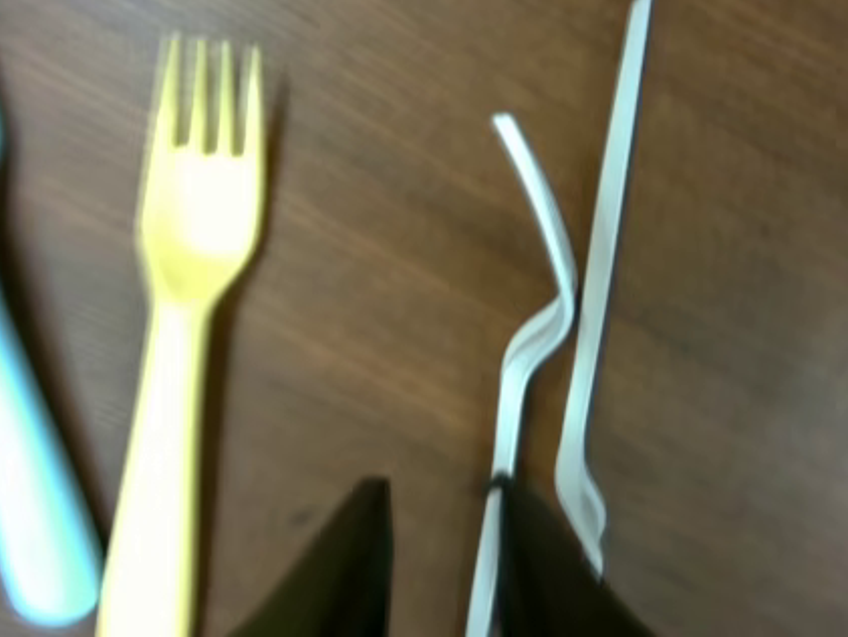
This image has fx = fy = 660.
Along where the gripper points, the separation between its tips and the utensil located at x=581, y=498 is 5.7 cm.
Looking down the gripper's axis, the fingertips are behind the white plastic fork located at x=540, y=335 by 6.8 cm.
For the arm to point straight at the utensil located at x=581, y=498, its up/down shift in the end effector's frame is 5.5 cm down.
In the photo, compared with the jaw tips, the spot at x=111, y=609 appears lower.
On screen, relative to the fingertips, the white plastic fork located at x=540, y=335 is higher.
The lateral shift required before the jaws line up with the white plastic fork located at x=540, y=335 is 2.3 cm right.
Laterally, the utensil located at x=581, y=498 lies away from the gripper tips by 3.5 cm right.
